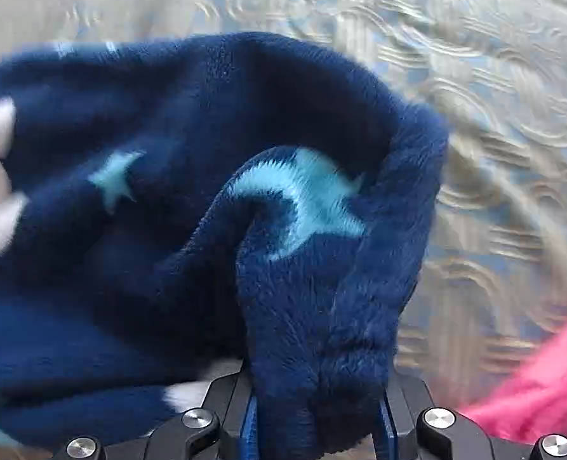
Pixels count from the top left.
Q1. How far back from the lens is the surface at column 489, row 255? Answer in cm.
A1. 20.4 cm

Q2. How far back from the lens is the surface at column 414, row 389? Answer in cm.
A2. 8.8 cm

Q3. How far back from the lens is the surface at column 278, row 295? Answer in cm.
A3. 9.9 cm

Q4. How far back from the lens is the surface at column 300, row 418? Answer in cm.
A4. 8.8 cm

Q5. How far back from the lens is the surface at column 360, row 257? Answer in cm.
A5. 10.0 cm

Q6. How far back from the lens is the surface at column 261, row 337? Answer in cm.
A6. 9.6 cm

